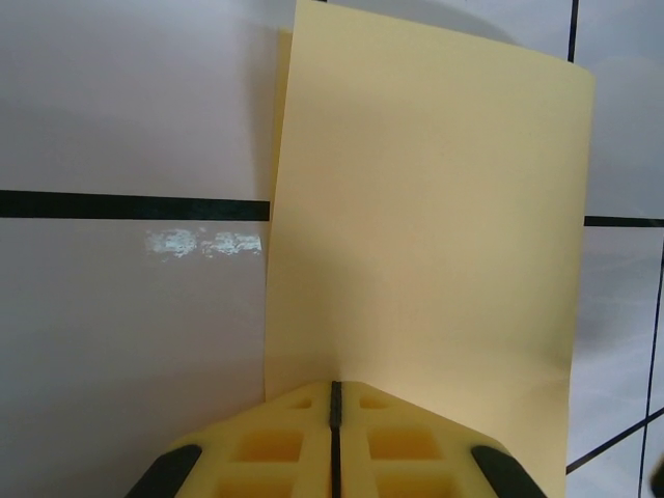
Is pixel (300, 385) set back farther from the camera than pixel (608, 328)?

No

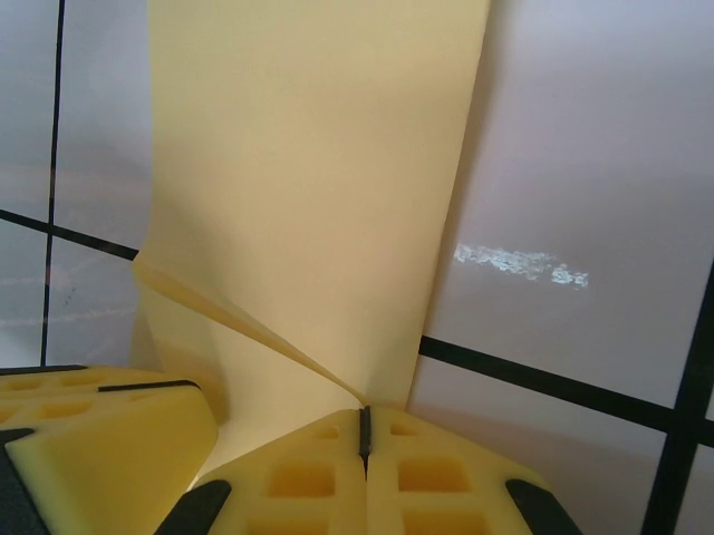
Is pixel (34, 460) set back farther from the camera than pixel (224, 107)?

No

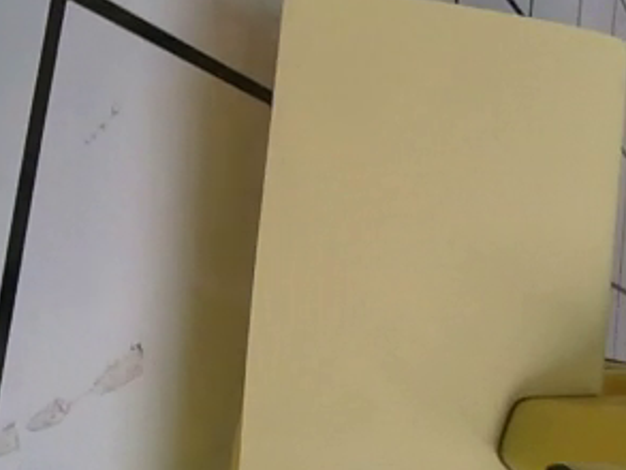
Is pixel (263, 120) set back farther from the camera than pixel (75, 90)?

Yes

